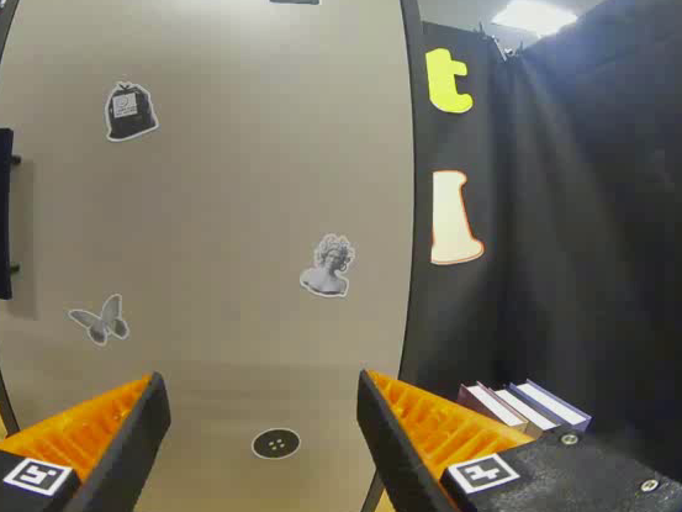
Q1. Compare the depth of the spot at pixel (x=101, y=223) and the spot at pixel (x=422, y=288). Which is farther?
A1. the spot at pixel (x=422, y=288)

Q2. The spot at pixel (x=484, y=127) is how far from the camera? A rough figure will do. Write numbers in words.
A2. one thousand twenty-four millimetres

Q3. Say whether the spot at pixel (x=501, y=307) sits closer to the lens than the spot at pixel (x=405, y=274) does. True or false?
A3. false

